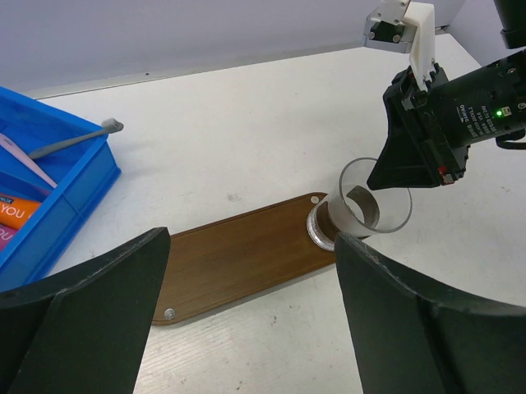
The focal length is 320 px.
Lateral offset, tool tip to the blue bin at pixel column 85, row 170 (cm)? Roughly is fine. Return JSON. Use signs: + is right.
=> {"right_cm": -20}
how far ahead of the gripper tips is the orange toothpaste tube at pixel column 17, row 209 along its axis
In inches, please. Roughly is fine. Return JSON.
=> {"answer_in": 6}
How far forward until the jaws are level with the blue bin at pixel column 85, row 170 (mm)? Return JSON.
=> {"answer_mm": 177}
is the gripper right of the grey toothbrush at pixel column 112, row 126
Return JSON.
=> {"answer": true}
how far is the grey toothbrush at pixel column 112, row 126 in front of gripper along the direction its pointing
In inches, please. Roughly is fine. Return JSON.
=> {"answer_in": 8}
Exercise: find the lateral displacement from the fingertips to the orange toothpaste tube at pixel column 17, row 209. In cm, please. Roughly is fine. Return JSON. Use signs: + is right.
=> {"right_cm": -29}
